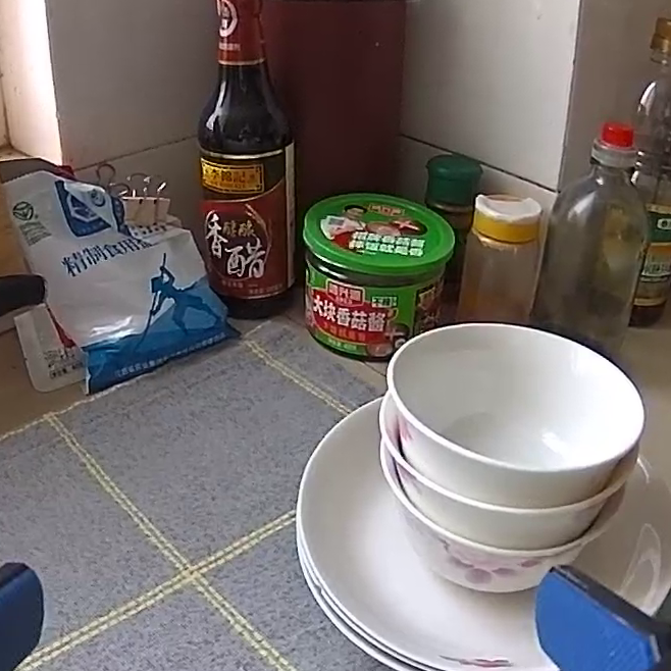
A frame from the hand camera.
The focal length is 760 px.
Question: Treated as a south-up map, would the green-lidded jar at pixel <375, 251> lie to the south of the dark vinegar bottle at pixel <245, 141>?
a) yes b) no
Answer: b

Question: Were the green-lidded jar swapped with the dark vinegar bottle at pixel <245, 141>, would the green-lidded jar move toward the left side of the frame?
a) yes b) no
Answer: a

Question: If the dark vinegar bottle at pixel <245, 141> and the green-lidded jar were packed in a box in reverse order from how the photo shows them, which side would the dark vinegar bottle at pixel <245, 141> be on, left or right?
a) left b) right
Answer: b

